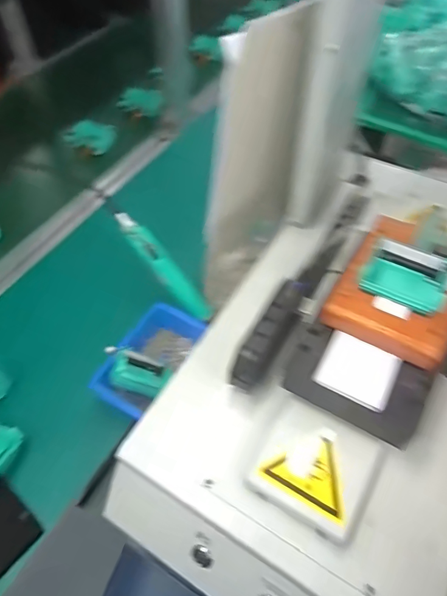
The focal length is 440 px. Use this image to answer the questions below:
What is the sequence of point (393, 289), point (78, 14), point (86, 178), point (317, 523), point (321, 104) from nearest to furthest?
point (317, 523)
point (393, 289)
point (321, 104)
point (86, 178)
point (78, 14)

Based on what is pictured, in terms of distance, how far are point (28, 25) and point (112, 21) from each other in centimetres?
27.1

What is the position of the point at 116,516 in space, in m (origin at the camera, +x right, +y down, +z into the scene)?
(-0.105, 0.214, 0.429)

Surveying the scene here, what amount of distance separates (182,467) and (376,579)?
180mm

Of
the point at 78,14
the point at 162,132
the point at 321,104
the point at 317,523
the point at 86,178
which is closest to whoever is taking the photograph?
the point at 317,523

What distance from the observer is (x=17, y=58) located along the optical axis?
106.4 cm

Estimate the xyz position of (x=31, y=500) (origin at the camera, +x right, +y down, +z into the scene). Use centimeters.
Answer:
(-25.9, 27.2, 58.3)

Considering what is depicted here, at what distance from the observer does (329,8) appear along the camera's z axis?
0.386 metres

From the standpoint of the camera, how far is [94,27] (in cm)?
120.6

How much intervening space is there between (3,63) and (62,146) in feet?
0.924

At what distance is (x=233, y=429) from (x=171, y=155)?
0.623 m

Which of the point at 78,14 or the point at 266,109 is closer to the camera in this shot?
the point at 266,109

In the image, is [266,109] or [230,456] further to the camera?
[266,109]

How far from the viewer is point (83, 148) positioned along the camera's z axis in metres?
0.895

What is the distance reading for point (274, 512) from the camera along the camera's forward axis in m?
0.380

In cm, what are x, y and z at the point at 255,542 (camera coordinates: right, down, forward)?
(2.7, 20.9, 37.8)

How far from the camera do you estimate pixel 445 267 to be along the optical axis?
406 millimetres

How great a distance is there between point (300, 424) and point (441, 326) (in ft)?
0.496

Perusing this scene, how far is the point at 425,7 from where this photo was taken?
107.9 cm

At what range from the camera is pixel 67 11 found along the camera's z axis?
3.673 feet

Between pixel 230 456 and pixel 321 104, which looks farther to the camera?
pixel 321 104

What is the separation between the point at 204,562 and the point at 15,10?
1188 mm

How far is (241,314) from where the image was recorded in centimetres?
50.7
